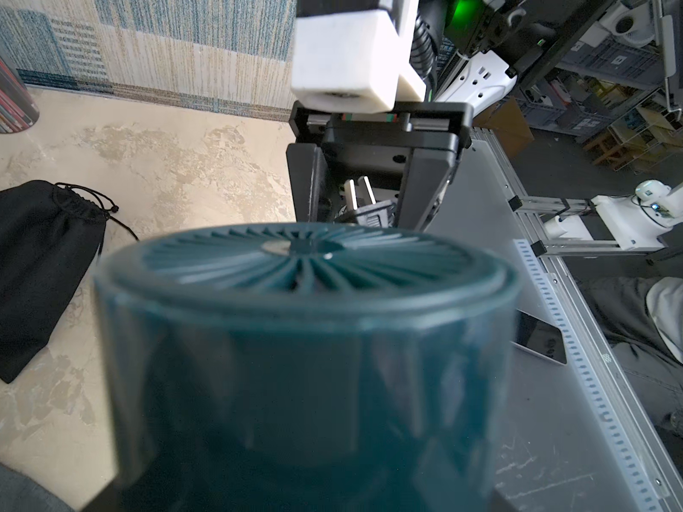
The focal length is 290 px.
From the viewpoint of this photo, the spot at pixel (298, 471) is 4.7 cm away.
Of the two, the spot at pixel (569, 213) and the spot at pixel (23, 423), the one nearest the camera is the spot at pixel (23, 423).
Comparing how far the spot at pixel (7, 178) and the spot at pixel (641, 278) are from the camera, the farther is the spot at pixel (641, 278).
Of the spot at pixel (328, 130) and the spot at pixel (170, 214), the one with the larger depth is the spot at pixel (170, 214).
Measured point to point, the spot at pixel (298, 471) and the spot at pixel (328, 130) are 15.8 cm apart.
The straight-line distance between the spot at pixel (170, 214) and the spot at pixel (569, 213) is 95.8 cm.
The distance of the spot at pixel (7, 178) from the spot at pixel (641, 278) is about 145.8 cm.
